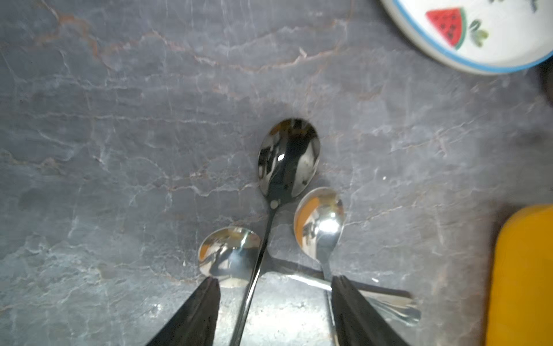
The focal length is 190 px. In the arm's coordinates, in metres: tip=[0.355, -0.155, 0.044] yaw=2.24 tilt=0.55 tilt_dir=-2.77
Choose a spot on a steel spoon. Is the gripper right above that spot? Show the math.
Steel spoon: pixel (319, 218)
Spot straight below the gripper: (265, 256)
Error right in the picture ≈ 0.032 m
Error up in the picture ≈ 0.027 m
Picture right, in the arm's axes = (cos(yaw), sin(yaw)) = (cos(2.24), sin(2.24)) = (-0.620, 0.784)
Picture up, in the arm's axes = (-sin(yaw), cos(yaw)) = (-0.784, -0.620)
Move = error right × picture right + error up × picture up = 0.032 × (-0.620, 0.784) + 0.027 × (-0.784, -0.620) = (-0.041, 0.008) m
Goal = tip + move = (0.355, -0.155) + (-0.041, 0.008) = (0.314, -0.147) m
Length of the move = √((-0.041)² + 0.008²) = 0.042 m
Lined up (within 0.02 m)? 0.042 ≥ 0.02, so no
